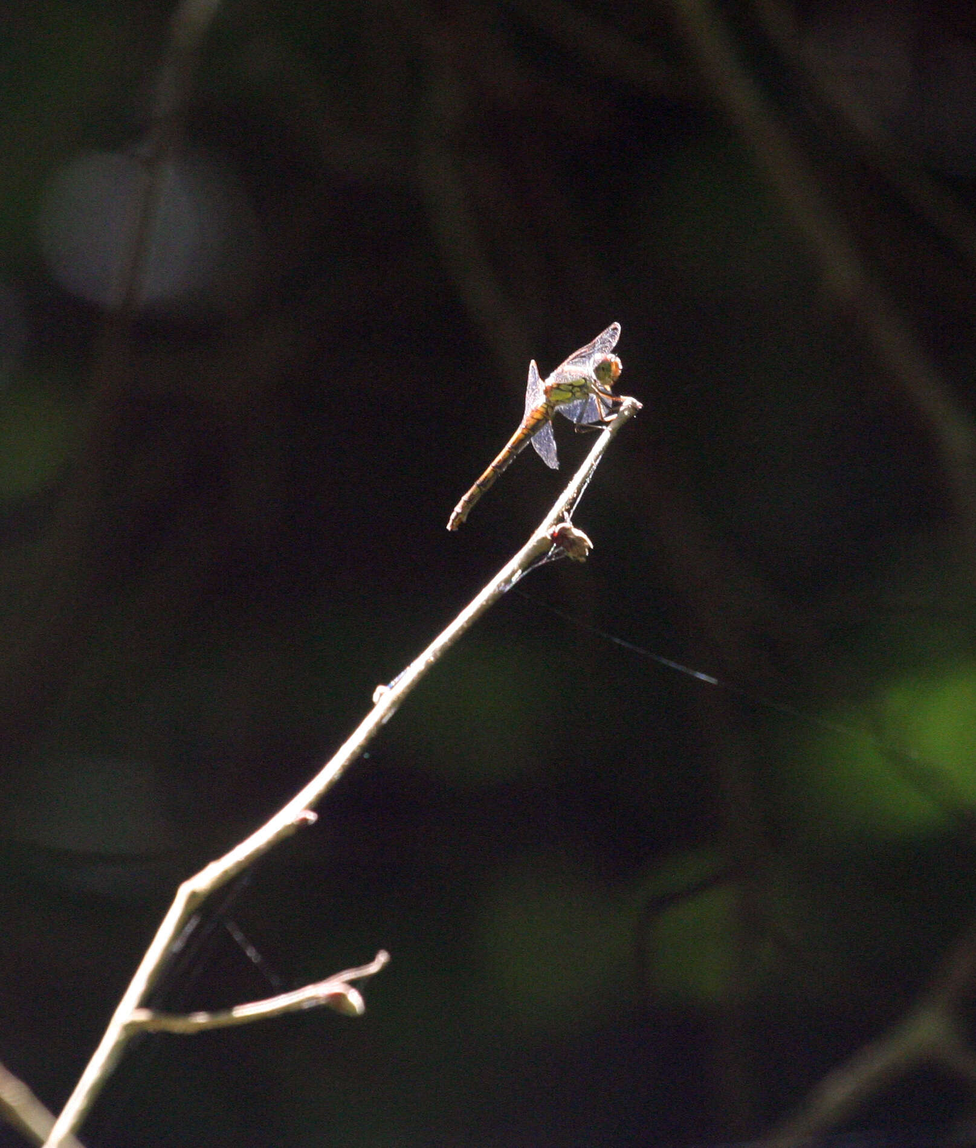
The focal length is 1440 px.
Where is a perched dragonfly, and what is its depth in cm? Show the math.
Position in the image: (549, 399)
Opposite edges: (448, 527), (618, 322)
Size in pixels = sqrt((618 - 448)**2 + (527 - 322)**2) = 266 px
Physical size ~ 1.7 cm
Distance from the camera = focal length * physical size / size in pixels = 1440 * 1.7 / 266 = 9.2 cm
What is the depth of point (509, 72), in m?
0.119
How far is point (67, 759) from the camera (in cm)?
11.1
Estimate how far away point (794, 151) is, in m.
0.116
